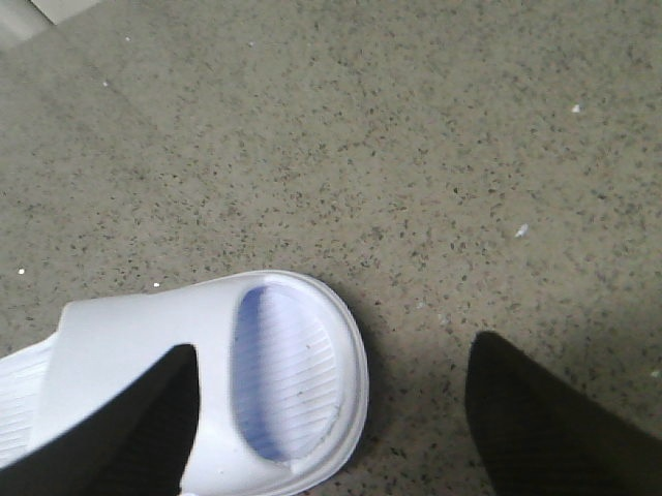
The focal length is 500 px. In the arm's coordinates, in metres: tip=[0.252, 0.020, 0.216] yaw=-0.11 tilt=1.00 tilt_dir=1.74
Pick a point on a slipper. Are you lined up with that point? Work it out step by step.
Slipper: at (279, 359)
Where the gripper would land if lowered vertically: (439, 448)
Offset right in the image ≈ -0.059 m
Offset up in the image ≈ 0.038 m
Image right, in the arm's axes = (cos(yaw), sin(yaw)) = (cos(-0.11), sin(-0.11)) = (0.994, -0.110)
Image up, in the arm's axes = (-sin(yaw), cos(yaw)) = (0.110, 0.994)
Move = offset right × image right + offset up × image up = -0.059 × (0.994, -0.110) + 0.038 × (0.110, 0.994) = (-0.054, 0.044) m
Goal = tip + move = (0.252, 0.020) + (-0.054, 0.044) = (0.198, 0.064) m
Length of the move = √((-0.054)² + 0.044²) = 0.070 m
Lined up (within 0.02 m)? 0.070 ≥ 0.02, so no
